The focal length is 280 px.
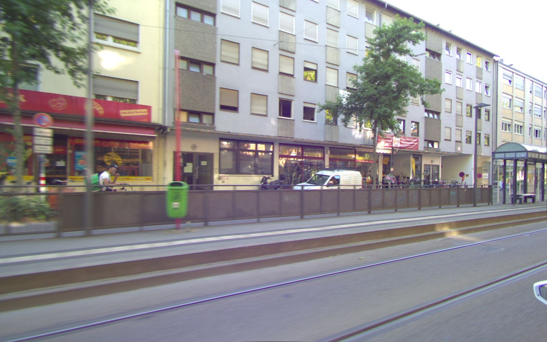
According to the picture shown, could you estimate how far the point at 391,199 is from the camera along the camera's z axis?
10283mm

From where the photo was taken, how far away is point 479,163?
33.4 meters

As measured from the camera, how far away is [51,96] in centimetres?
1190

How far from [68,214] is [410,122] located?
28.3 m

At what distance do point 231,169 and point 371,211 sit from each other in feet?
31.7

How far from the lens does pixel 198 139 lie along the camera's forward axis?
15904 millimetres

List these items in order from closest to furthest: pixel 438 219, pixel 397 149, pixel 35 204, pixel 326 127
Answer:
pixel 35 204 < pixel 438 219 < pixel 326 127 < pixel 397 149

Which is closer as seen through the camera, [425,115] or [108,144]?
[108,144]

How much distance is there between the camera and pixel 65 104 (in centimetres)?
1213

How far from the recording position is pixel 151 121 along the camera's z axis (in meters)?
13.6

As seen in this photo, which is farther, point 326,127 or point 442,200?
point 326,127

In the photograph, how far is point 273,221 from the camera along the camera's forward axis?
7185 millimetres

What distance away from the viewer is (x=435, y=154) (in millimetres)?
27620

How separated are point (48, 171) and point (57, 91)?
16.6 feet

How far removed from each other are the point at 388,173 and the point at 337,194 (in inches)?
640

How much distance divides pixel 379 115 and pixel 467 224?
11071mm

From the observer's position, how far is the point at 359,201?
950 centimetres

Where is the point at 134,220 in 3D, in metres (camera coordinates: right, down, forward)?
(-3.02, 0.98, 6.02)

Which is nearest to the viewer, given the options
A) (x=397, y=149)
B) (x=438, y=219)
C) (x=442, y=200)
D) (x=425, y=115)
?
(x=438, y=219)

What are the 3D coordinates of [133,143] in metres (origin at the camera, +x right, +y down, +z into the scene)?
(-7.20, -1.42, 14.21)

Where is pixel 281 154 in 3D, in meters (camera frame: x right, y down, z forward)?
(0.40, -1.20, 18.72)

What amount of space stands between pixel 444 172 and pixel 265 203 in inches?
1287

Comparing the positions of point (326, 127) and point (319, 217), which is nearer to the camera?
point (319, 217)
